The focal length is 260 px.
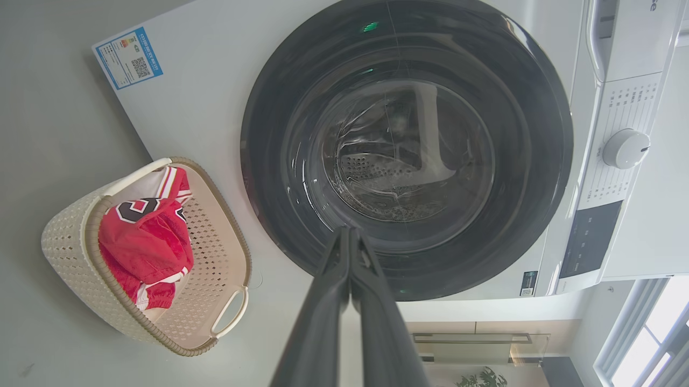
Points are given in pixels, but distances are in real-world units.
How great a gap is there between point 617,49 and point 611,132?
0.374ft

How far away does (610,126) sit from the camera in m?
0.362

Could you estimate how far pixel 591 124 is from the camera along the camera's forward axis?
0.362 m

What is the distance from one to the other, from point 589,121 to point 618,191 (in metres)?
0.152

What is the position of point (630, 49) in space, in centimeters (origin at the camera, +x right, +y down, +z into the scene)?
(36.1, -19.9, 31.1)

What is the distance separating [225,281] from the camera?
41.7 centimetres

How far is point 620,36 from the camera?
30.5 cm

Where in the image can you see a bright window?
(651,333)

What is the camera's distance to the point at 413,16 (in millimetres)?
285

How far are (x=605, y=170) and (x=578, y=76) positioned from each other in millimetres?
168

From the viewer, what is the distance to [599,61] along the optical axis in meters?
0.320

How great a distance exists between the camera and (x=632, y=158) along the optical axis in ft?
1.206

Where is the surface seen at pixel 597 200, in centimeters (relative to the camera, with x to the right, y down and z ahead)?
(41.8, -0.9, 42.4)

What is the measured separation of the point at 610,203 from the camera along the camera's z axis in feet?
1.409
